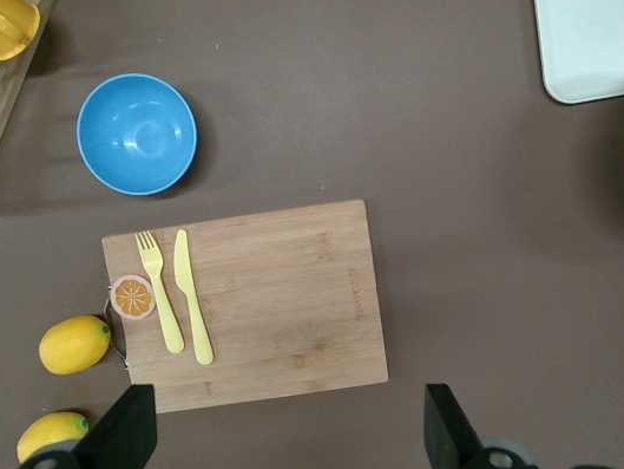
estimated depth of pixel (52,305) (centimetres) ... 59.6
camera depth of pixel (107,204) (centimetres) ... 57.6
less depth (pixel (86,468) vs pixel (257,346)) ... pixel (86,468)
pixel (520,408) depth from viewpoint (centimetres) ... 60.4
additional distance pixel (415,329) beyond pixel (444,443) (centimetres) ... 46.7
